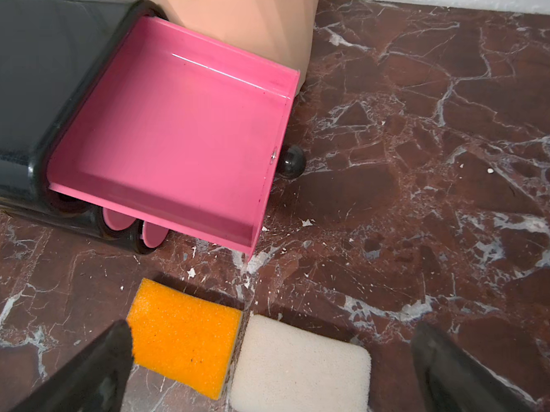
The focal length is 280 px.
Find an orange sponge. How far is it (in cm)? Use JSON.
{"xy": [185, 329], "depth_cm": 27.4}
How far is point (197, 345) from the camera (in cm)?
26.7
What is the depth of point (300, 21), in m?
0.285
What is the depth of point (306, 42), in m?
0.323
